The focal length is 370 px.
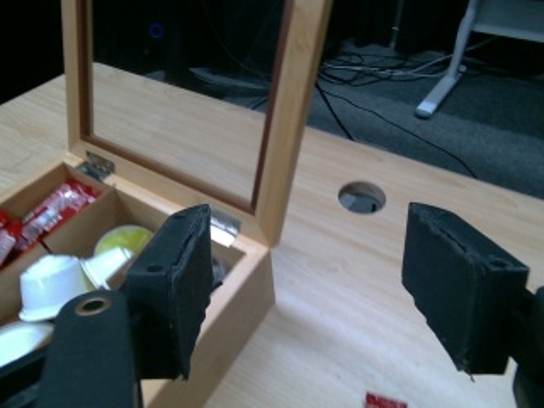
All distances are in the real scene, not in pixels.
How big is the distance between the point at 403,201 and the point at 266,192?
192 millimetres

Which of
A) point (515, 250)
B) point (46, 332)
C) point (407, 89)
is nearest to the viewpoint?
point (46, 332)

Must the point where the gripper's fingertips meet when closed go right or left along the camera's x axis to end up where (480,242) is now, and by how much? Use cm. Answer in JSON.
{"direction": "right", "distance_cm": 3.3}

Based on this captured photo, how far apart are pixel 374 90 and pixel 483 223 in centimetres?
155.3

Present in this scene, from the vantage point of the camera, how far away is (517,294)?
0.067m

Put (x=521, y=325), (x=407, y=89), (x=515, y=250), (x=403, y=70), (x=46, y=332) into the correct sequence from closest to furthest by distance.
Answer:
(x=521, y=325) < (x=46, y=332) < (x=515, y=250) < (x=407, y=89) < (x=403, y=70)

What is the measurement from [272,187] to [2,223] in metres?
0.208

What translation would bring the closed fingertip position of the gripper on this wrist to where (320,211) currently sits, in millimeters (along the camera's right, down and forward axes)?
(39, 1, 265)

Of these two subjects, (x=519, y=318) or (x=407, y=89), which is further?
(x=407, y=89)

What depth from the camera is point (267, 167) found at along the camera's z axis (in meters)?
0.242

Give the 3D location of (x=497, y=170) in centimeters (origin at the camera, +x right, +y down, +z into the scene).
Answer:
(82.9, -12.2, 133.9)

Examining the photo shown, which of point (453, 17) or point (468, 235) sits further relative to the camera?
point (453, 17)

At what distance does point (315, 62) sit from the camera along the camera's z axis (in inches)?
8.37

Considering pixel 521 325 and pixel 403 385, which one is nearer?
pixel 521 325

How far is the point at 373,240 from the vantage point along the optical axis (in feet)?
1.142

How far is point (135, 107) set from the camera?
0.306 m

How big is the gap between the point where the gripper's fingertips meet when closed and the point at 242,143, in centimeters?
16.0

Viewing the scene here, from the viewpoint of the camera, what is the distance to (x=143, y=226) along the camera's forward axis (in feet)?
1.026

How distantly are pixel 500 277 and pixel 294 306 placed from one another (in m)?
0.251

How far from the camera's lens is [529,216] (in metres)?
0.356

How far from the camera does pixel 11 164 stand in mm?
461

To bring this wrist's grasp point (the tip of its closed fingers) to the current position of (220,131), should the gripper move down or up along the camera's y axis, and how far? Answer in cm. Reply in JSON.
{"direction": "up", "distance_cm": 5.9}

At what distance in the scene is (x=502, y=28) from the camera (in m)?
1.546

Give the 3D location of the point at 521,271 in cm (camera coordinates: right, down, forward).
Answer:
(4.5, 1.2, 6.6)

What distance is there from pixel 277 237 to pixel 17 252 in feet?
0.637

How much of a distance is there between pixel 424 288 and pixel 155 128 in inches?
10.29

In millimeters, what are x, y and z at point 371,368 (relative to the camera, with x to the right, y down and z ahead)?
(73, 120, 268)
